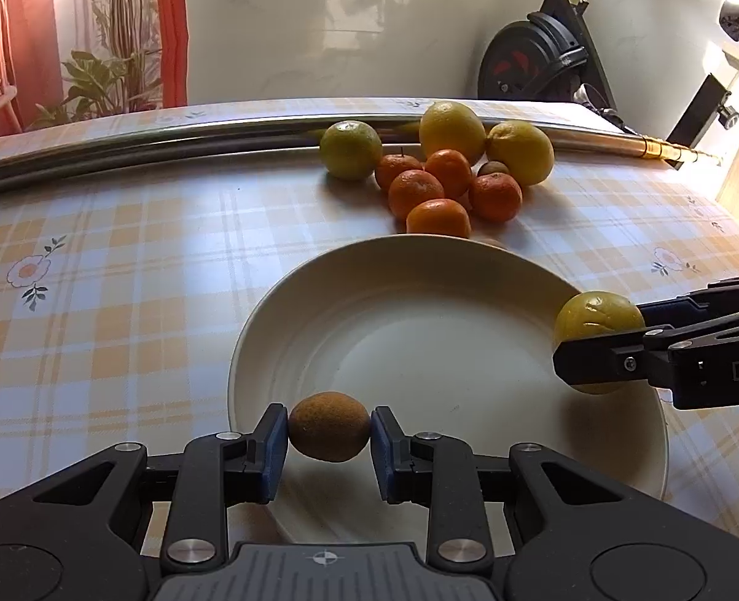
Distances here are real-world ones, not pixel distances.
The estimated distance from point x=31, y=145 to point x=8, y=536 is 46.8 cm.
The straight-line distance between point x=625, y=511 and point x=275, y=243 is 24.9 cm.
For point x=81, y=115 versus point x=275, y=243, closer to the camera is point x=275, y=243.
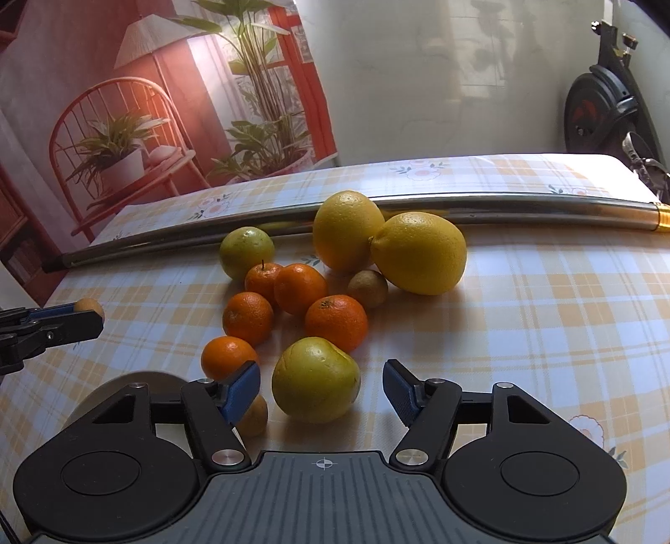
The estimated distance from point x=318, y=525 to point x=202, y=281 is 28.5 cm.
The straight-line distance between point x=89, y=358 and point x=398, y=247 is 32.3 cm.
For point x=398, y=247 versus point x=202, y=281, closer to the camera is point x=398, y=247.
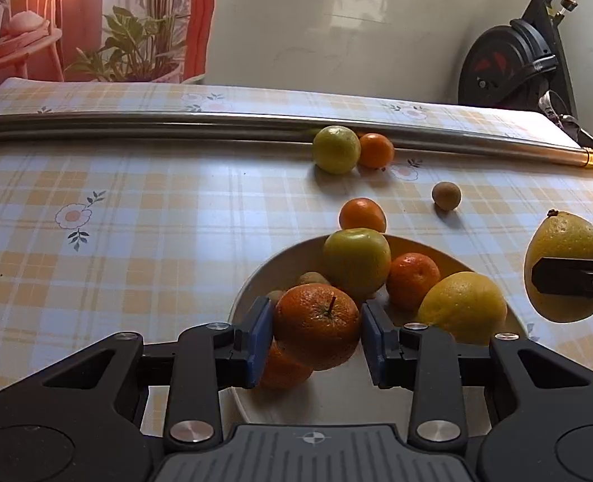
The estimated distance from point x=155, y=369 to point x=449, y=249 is 31.0 cm.
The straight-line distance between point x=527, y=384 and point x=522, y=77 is 135.2 cm.
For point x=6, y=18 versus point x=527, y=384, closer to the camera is point x=527, y=384.
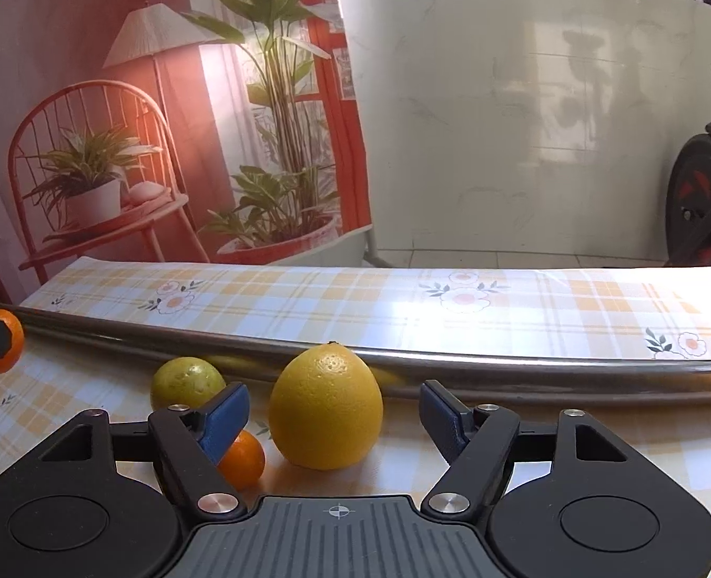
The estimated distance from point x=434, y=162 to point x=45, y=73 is 114.8 cm.
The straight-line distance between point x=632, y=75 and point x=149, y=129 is 138.4 cm.
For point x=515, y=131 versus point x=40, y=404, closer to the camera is point x=40, y=404.
